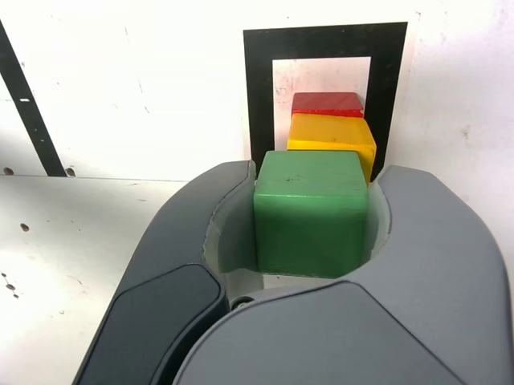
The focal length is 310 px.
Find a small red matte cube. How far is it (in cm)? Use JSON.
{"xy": [320, 103], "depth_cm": 18.5}
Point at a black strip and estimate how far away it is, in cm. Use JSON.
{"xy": [13, 75], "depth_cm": 23.6}
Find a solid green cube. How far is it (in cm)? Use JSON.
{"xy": [315, 204], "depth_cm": 10.4}
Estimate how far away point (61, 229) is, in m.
0.314
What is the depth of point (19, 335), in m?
0.438
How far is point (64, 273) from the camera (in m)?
0.350
